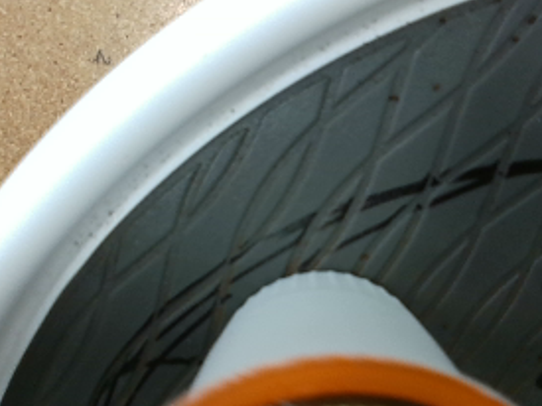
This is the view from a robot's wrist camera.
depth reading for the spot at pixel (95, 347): 4 inches.
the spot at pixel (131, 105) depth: 3 inches.
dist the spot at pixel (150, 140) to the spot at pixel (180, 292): 1 inch.
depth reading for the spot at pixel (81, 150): 4 inches.
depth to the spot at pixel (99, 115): 3 inches.
